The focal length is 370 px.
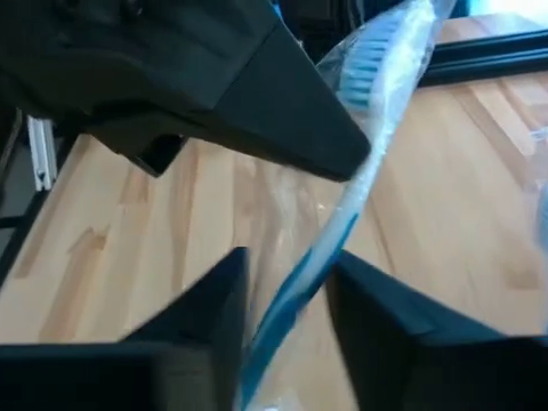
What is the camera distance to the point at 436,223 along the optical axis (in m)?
0.350

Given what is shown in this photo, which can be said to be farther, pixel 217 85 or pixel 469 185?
pixel 469 185

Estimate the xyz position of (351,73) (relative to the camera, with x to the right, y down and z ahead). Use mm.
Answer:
(21, -36, 103)

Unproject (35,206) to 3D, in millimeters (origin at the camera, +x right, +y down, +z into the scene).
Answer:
(-282, 1, 424)

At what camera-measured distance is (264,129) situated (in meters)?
0.084

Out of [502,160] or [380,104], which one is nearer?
[380,104]

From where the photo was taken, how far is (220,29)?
8.0 cm

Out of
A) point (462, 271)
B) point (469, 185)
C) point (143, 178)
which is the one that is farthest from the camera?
point (143, 178)

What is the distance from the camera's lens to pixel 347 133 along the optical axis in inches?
3.59

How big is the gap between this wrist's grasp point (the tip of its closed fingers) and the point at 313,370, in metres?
0.198

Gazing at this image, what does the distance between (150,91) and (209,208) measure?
0.315 metres

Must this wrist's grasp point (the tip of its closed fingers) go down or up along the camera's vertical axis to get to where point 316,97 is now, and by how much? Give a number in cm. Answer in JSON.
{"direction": "up", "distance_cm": 4.3}

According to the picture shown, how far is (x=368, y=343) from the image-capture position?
0.255 ft

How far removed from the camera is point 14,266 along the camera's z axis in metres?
0.367

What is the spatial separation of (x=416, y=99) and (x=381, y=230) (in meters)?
0.211

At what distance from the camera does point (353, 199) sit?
0.308 feet

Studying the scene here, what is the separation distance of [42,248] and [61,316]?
9.4 cm

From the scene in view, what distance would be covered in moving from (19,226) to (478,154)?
509mm

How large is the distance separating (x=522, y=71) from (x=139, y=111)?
1.773 ft

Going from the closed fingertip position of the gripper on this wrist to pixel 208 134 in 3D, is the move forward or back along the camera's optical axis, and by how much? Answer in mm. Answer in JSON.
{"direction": "back", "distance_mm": 19}

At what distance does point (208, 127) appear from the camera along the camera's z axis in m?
0.087

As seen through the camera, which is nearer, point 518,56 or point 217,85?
point 217,85

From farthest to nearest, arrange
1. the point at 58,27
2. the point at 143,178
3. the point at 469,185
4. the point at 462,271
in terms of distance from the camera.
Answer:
the point at 143,178 > the point at 469,185 > the point at 462,271 > the point at 58,27

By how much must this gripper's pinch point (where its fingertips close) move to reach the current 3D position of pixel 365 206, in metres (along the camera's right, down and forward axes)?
(0.085, -0.017, 0.262)

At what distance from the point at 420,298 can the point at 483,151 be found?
0.388 m

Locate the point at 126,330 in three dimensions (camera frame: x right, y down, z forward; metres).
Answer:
(-0.126, 0.106, 0.310)

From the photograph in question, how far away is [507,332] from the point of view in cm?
28.0
